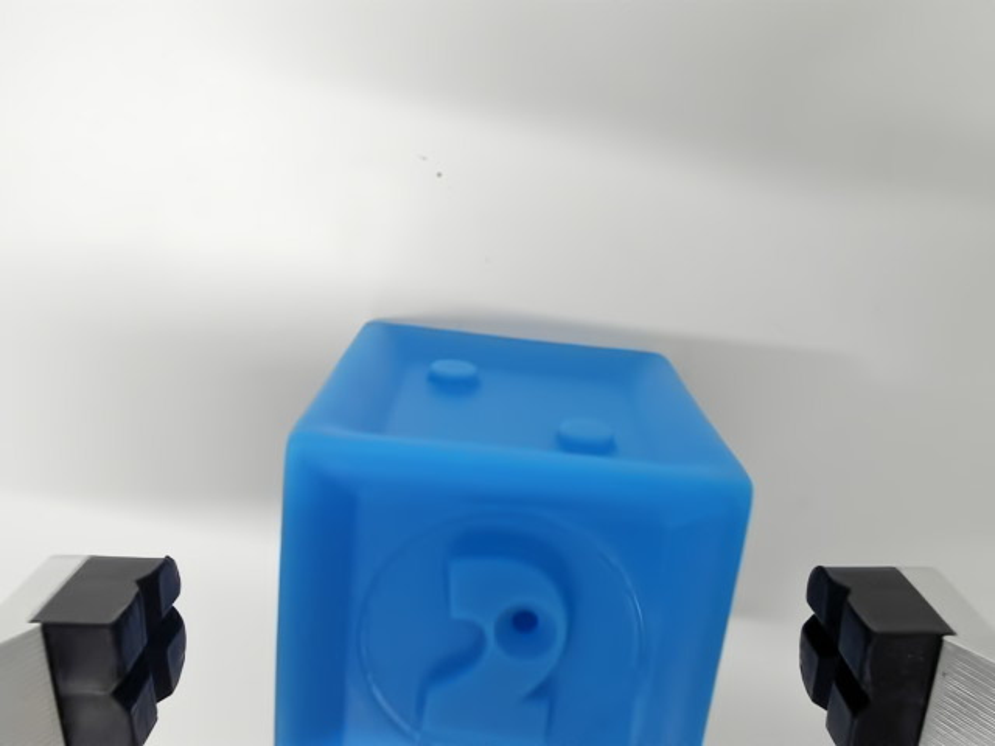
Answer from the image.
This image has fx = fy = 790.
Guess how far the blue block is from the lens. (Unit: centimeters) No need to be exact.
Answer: roughly 9 cm
